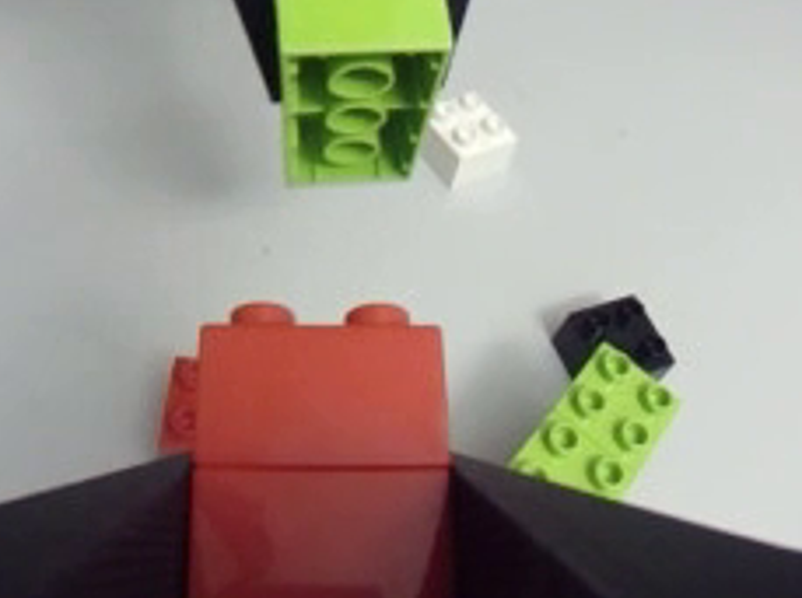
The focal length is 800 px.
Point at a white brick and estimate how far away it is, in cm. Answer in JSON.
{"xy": [467, 141], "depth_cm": 31.5}
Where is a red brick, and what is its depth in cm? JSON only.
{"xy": [316, 428], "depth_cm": 10.0}
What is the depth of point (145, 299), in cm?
27.6
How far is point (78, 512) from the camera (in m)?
0.071
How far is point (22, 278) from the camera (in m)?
0.275
